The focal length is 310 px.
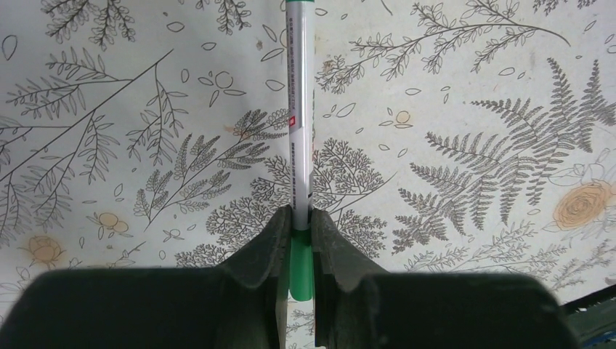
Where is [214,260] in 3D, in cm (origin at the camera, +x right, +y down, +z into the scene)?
(-6.1, 5.4, 20.2)

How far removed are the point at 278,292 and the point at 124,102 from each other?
0.12 meters

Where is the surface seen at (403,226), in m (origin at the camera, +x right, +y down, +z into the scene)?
(0.063, 0.032, 0.208)

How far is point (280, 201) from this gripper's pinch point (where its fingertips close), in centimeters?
3.9

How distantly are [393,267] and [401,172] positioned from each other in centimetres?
7.9

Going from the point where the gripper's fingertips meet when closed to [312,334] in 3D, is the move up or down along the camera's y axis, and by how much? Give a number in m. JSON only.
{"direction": "down", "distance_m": 0.108}

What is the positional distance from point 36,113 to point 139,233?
7.9 centimetres

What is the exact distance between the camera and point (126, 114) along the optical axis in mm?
150

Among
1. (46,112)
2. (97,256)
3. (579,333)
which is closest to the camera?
(46,112)

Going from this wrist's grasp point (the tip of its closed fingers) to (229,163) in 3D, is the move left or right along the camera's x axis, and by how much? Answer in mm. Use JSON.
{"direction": "left", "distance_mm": 41}

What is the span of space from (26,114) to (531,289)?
0.20m

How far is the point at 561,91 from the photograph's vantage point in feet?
0.57

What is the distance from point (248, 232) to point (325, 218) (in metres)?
0.08

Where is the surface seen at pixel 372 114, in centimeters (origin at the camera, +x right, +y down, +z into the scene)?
(3.3, -3.4, 16.6)

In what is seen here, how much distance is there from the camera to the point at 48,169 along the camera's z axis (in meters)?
0.16

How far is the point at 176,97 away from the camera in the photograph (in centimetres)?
14.9

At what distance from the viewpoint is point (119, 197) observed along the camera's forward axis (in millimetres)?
171

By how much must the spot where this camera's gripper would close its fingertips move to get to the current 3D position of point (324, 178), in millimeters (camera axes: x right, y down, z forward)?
(11, -18, 32)

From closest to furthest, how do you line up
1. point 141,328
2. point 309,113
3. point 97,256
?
1. point 141,328
2. point 309,113
3. point 97,256

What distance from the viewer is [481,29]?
0.15 metres

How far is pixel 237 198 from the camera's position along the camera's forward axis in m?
0.18

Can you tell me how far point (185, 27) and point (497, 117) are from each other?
0.17m

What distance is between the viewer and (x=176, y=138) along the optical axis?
0.521 ft

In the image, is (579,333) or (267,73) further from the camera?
(579,333)

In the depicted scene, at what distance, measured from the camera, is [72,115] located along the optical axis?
0.15 meters

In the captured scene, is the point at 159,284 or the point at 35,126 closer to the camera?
the point at 159,284
